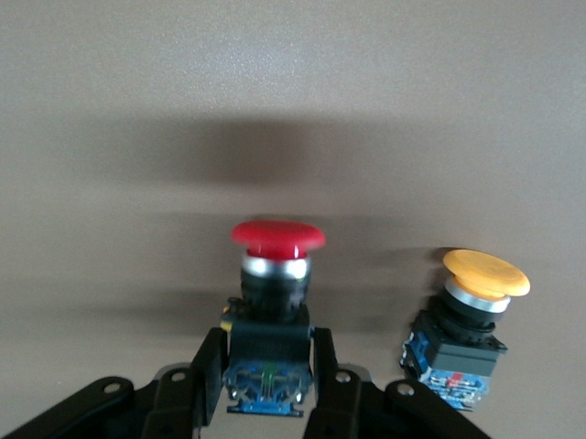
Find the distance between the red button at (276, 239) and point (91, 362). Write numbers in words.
Fourteen centimetres
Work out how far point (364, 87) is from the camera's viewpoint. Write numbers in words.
Sixteen centimetres
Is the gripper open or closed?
The gripper's fingers are partly open, with the lower body of a push button between them.
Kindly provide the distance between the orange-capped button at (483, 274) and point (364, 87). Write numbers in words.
Ten centimetres
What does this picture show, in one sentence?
It shows a black gripper around a red-capped push button, with a yellow-orange-capped one to its right on a plain surface.
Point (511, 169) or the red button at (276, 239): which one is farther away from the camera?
Point (511, 169)
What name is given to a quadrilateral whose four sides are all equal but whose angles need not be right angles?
It is called a rhombus.
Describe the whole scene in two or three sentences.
Two mushroom-head push buttons, one with a red cap and one with a yellow-orange cap, are seen against a plain greyish-beige surface. Each has a silver collar, a black body and a blue base. The black fingers of a gripper reach in from the bottom edge, on either side of the red-capped button, and soft shadows fall across the surface.
